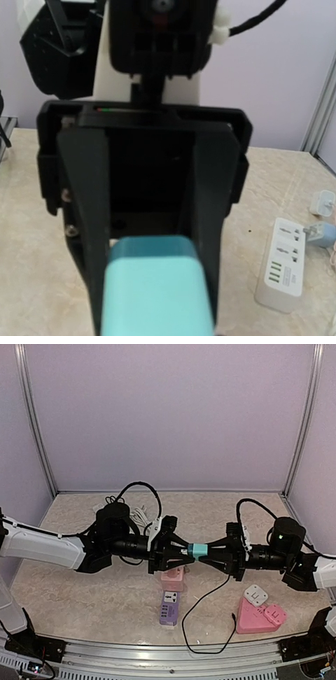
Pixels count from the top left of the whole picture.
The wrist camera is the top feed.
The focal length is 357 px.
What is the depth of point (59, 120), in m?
0.163
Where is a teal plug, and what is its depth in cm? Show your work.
Location: (157, 287)
Endpoints: (103, 285), (206, 285)
Apparent span = 206 − 103 = 103 px
Real span ≈ 2.6 cm
Depth = focal length × real span ÷ apparent span = 357 × 2.6 ÷ 103 = 9.0 cm
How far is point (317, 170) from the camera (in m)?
0.782
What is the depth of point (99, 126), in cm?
14.4
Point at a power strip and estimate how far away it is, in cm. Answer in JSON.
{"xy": [285, 266], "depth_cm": 42.7}
